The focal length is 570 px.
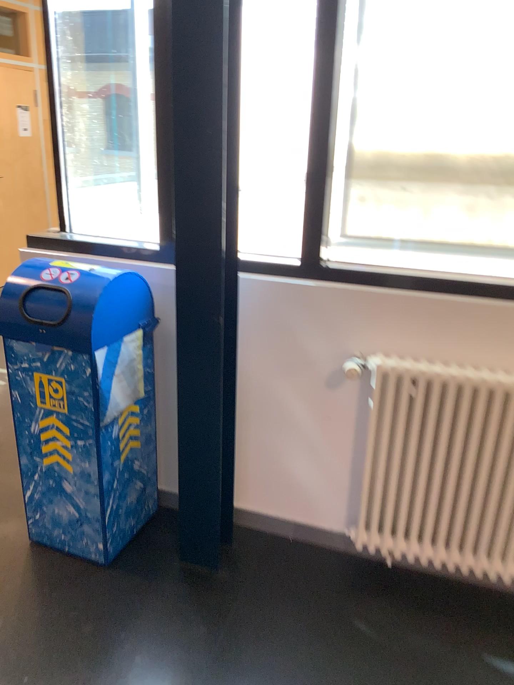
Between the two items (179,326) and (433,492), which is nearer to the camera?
(179,326)

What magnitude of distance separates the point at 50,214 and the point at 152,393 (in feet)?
2.83

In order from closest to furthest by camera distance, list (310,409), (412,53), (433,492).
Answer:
(412,53)
(433,492)
(310,409)

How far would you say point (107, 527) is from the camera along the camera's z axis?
2.01 metres

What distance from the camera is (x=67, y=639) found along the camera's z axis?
70.8 inches

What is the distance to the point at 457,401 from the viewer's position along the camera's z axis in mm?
1816

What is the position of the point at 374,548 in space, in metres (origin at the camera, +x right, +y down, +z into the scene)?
(0.44, 0.80, 2.12)

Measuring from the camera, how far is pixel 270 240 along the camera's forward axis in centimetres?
198

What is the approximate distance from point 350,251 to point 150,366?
0.86 meters

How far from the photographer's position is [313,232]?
190 centimetres

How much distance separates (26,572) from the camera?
2.08m

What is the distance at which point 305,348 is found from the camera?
2.02 meters

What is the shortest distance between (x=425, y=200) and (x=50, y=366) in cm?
138

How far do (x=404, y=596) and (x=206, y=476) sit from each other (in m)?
0.83

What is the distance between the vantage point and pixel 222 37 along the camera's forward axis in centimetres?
164

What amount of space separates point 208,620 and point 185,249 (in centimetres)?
123

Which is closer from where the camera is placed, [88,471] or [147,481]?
[88,471]

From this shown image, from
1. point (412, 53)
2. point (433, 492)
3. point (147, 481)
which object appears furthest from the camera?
point (147, 481)

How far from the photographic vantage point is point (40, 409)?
79.1 inches

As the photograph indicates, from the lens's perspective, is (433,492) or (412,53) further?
(433,492)

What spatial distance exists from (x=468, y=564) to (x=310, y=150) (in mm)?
1483

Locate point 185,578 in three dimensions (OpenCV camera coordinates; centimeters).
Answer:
(-26, 89, 208)

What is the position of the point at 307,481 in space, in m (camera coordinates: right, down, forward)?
(0.20, 0.57, 2.19)
